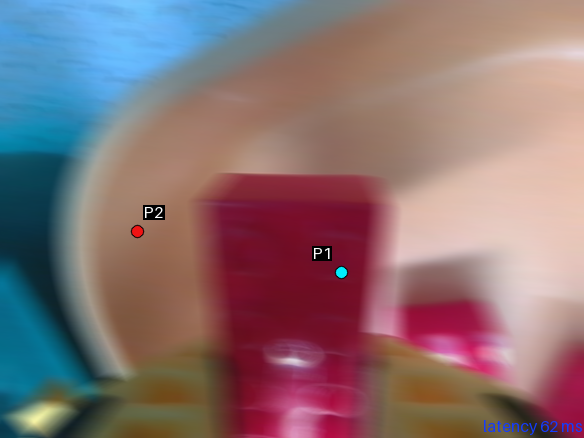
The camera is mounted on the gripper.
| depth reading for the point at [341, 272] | 6 centimeters. |
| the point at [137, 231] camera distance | 9 centimeters. |
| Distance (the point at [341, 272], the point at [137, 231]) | 6 centimeters. |
